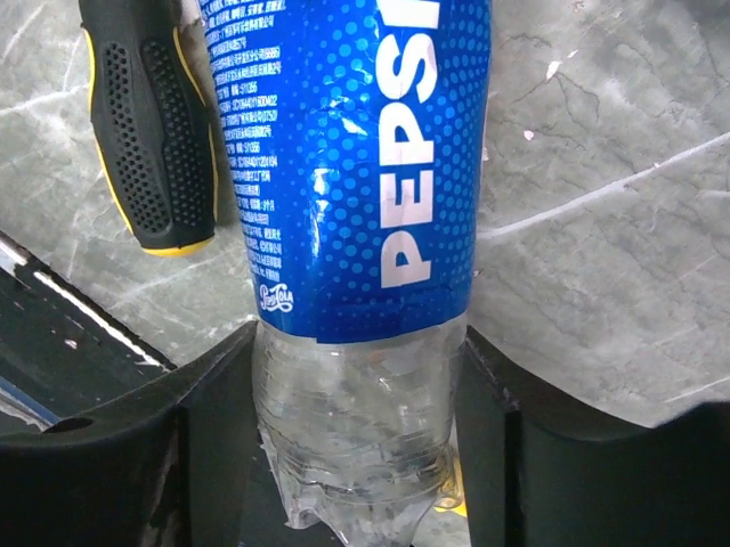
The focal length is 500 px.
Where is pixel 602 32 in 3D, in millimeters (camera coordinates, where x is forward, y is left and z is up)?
(121, -60, 61)

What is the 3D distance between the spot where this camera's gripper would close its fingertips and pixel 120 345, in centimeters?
10.2

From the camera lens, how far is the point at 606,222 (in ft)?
0.460

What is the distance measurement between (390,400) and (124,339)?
124mm

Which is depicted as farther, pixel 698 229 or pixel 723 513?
pixel 698 229

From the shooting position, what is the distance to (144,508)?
0.226 ft

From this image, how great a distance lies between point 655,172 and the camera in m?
0.132

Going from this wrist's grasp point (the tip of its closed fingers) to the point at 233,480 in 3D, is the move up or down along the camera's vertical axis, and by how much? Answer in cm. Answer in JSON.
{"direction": "down", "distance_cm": 2.7}

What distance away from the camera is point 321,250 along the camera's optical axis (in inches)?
3.94

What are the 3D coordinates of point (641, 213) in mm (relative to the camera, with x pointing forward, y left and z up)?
(137, -79, 17)

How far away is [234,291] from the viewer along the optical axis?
17.3 centimetres

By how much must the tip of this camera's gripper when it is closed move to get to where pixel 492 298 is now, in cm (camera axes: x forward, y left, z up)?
(0.7, -4.1, 1.0)

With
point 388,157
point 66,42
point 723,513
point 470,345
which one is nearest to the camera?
point 723,513

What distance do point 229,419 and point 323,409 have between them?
21mm

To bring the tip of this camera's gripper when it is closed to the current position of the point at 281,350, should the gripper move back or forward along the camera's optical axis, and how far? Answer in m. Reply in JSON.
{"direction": "back", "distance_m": 0.037}

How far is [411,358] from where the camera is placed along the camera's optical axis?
0.112 metres

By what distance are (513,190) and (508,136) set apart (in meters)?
0.016

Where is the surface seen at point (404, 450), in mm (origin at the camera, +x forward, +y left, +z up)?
(121, -10, -44)

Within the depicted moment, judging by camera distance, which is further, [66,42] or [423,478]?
[66,42]

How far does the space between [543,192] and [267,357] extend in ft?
0.291

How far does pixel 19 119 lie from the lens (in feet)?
0.528

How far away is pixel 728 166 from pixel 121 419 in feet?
0.503

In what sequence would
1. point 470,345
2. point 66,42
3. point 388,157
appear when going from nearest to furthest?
point 388,157 < point 470,345 < point 66,42

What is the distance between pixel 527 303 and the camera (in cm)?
15.5

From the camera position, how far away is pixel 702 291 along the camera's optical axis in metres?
0.143

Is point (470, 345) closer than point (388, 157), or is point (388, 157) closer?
point (388, 157)

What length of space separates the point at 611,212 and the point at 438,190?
0.068m
